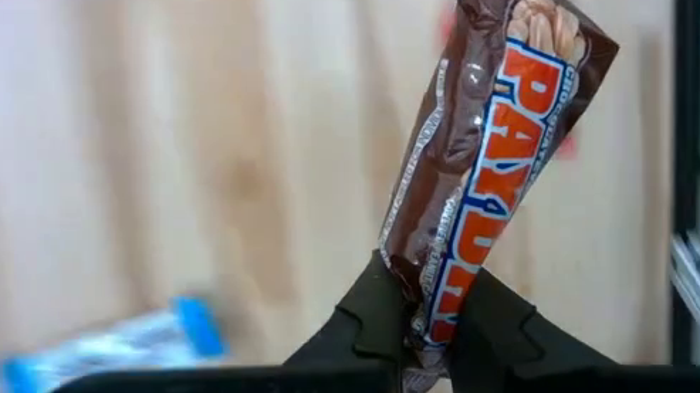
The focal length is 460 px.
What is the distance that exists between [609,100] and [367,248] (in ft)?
0.543

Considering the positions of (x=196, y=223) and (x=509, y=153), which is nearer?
(x=509, y=153)

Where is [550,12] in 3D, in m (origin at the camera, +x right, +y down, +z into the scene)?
(0.031, -0.029, 0.069)

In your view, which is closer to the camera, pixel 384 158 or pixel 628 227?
pixel 384 158

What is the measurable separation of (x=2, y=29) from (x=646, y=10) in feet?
1.080

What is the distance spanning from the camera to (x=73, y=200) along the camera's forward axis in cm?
22.7

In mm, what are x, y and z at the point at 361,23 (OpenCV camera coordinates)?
(6, -88, 232)

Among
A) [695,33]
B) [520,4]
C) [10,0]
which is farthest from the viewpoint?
[695,33]

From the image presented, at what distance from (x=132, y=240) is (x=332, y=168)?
4.14 inches

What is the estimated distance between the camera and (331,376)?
36 mm

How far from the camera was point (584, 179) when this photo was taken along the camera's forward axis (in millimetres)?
263

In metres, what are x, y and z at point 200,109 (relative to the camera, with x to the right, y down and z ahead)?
(-0.072, -0.042, 0.229)

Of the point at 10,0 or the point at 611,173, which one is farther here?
the point at 611,173

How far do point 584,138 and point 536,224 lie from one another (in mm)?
58

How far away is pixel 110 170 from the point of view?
0.227m

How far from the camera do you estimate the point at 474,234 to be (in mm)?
76

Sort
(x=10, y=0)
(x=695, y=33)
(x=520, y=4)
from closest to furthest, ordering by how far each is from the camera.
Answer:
1. (x=520, y=4)
2. (x=10, y=0)
3. (x=695, y=33)

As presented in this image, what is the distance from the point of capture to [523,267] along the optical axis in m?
0.266

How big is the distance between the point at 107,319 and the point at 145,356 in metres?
0.028

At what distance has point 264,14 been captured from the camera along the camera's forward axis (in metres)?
0.226

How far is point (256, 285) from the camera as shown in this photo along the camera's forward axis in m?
0.246

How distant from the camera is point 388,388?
3.5 cm

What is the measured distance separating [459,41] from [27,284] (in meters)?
0.241
